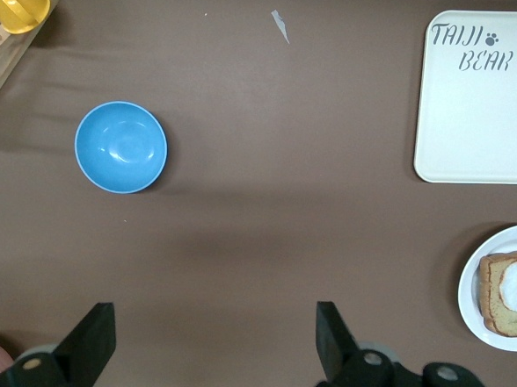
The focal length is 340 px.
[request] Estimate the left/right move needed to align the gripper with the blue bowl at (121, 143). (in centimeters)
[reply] 17.3 to the left
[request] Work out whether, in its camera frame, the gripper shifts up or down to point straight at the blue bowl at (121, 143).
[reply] up
